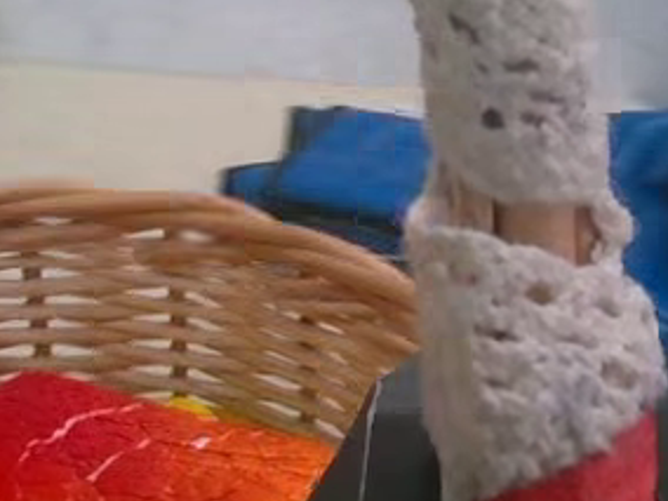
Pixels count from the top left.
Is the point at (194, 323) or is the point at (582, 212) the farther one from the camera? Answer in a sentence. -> The point at (194, 323) sits farther back.
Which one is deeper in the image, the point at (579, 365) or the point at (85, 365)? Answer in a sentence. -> The point at (85, 365) is farther.
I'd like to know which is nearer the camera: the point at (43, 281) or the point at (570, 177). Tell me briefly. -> Closer: the point at (570, 177)
